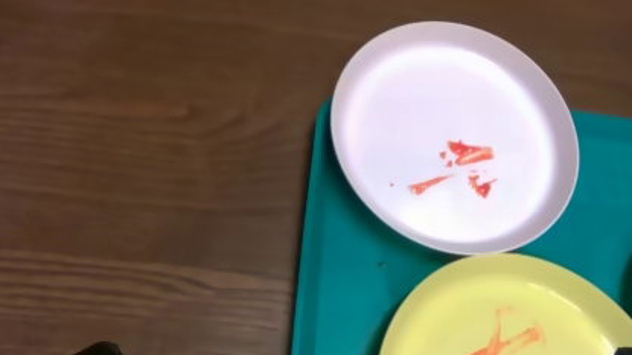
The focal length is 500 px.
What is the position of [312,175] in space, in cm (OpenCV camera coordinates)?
(-0.1, -0.1, 34.3)

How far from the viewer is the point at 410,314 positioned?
0.960 ft

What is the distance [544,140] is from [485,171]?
5.6cm

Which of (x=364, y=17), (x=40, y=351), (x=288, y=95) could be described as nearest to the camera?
(x=40, y=351)

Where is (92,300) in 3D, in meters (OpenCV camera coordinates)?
(-0.131, 0.073, 0.303)

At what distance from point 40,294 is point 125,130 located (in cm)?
12.1

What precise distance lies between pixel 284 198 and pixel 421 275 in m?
0.107

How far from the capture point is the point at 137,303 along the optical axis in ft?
0.999

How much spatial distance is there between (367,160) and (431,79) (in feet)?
0.295

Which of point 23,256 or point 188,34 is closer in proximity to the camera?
point 23,256

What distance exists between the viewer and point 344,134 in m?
0.354

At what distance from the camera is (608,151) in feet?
1.276

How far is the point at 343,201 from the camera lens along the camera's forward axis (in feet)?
1.133

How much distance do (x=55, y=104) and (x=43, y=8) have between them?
0.315ft

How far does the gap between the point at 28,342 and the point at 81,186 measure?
0.100 m

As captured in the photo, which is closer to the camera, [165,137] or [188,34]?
[165,137]

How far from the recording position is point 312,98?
392 millimetres

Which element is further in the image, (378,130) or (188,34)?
(188,34)

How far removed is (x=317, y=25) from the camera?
431 millimetres

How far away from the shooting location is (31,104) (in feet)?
1.205

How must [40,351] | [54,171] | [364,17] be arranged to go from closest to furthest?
1. [40,351]
2. [54,171]
3. [364,17]

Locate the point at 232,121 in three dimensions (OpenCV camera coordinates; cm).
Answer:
(-6.0, -4.1, 37.4)

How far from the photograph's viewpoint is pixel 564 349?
0.299 metres
